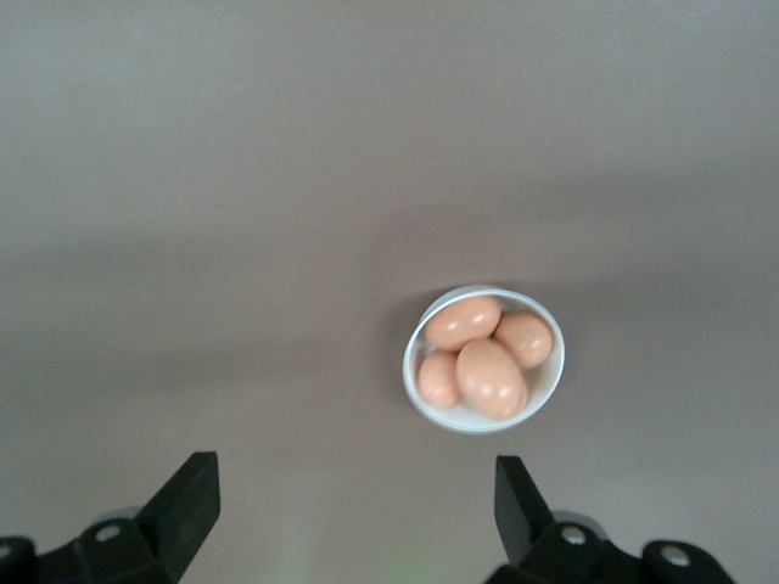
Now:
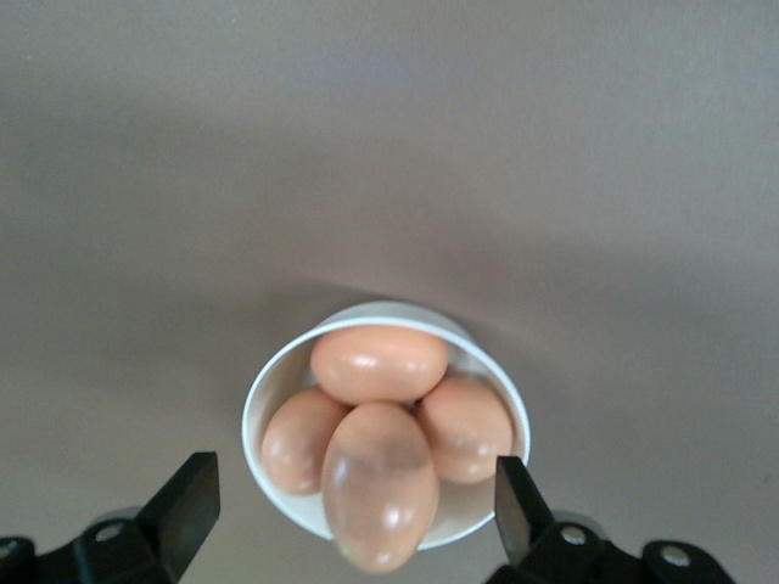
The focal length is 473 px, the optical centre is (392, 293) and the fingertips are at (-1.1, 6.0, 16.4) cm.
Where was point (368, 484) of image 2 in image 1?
[486, 382]
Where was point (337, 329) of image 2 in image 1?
[433, 315]
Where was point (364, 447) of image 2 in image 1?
[475, 365]
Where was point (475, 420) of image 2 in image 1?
[526, 331]
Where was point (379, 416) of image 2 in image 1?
[475, 348]
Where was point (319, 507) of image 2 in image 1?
[466, 407]
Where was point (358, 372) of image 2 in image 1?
[454, 332]
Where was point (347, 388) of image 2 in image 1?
[452, 342]
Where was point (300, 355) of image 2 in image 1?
[420, 337]
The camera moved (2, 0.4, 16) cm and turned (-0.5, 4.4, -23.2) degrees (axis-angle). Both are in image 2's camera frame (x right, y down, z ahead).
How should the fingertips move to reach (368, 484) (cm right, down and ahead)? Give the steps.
Same point in image 1: (486, 382)
Lens distortion: small
With the camera's turn undone = (486, 382) rotated by (0.5, -4.4, 23.2) degrees = (408, 399)
Parallax in y = 399 - 484 = -85 px
Pixels from centre = 399 - 293 = 106 px
Depth = (focal length · move down - pixels from centre · move ahead) / parallax = (473 · 0.4 - 106 · 16) / (-85) = (189.2 - 1696) / (-85) = -1506.8 / (-85) = 17.7 cm
Right of the camera = (x - centre x) · depth / focal length = (368 - 392) · 17.7 / 473 = -0.9 cm
Down from the camera = (y - centre y) · depth / focal length = (484 - 293) · 17.7 / 473 = 7.1 cm
From the fingertips = (right, down, depth) - fingertips = (-0.9, 7.1, 17.7) - (-1.1, 6.0, 16.4) = (0.2, 1.1, 1.3) cm
Between the fingers? maybe
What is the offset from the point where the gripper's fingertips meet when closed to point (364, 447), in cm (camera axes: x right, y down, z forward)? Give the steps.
Same point in image 1: (475, 365)
Lens distortion: small
With the camera's turn undone = (475, 365) rotated by (0.5, -4.4, 23.2) degrees = (405, 380)
Parallax in y = 380 - 447 = -67 px
Pixels from centre = 380 - 293 = 87 px
Depth = (focal length · move down - pixels from centre · move ahead) / parallax = (473 · 0.4 - 87 · 16) / (-67) = (189.2 - 1392) / (-67) = -1202.8 / (-67) = 18.0 cm
Right of the camera = (x - centre x) · depth / focal length = (364 - 392) · 18.0 / 473 = -1.1 cm
Down from the camera = (y - centre y) · depth / focal length = (447 - 293) · 18.0 / 473 = 5.9 cm
From the fingertips = (right, down, depth) - fingertips = (-1.1, 5.9, 18.0) - (-1.1, 6.0, 16.4) = (0.0, -0.1, 1.6) cm
Between the fingers? no
